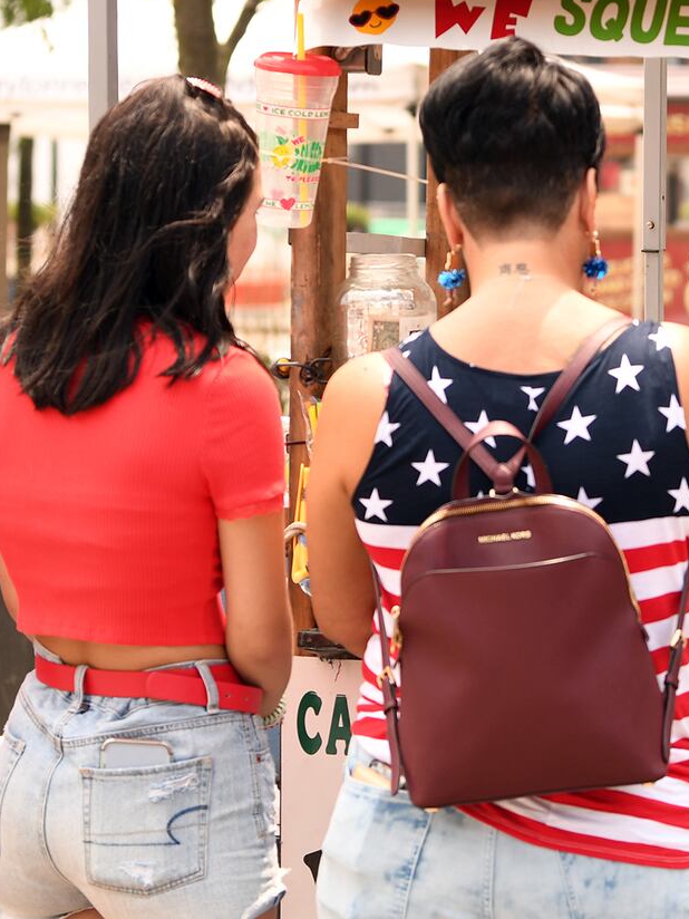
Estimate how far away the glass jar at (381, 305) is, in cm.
660.9
